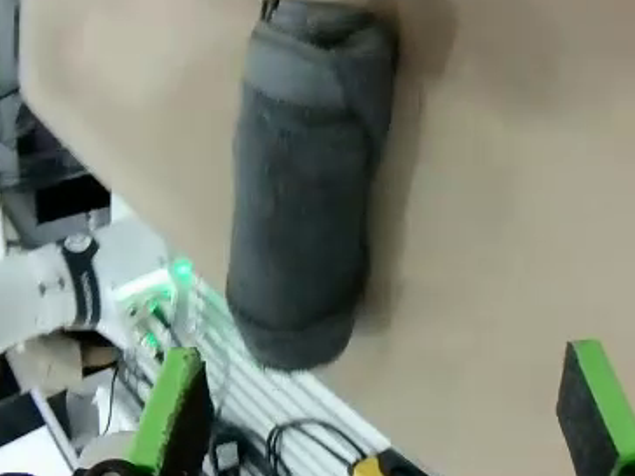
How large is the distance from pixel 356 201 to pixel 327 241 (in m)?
0.03

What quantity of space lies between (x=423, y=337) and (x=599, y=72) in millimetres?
180

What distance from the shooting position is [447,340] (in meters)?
0.34

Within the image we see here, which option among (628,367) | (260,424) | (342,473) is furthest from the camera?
(260,424)

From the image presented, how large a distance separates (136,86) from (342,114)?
0.33m

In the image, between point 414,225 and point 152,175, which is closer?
point 414,225

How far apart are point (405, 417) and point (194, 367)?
26.8 cm

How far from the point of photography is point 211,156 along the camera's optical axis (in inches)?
18.92

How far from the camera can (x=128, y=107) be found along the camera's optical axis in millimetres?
578

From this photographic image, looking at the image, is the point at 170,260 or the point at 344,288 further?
the point at 170,260

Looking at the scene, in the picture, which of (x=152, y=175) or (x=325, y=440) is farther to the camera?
(x=325, y=440)

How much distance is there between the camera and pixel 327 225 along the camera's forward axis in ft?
1.05

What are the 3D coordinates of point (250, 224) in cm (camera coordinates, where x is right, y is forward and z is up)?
(-3.5, 32.5, 0.7)

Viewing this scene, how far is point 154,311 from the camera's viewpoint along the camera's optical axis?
868mm

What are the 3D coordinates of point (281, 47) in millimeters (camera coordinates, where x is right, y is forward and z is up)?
(-18, 283, 87)

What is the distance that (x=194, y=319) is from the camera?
0.87 meters

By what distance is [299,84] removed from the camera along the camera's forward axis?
28.1 cm

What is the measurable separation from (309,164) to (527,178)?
0.10 m

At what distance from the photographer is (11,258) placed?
78.0cm

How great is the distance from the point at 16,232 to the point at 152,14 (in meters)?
1.64

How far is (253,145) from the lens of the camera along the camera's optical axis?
30.6 centimetres

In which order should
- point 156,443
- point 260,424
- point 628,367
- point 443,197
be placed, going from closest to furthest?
point 156,443
point 628,367
point 443,197
point 260,424

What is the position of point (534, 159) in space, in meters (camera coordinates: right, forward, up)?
(0.098, 0.275, 0.035)
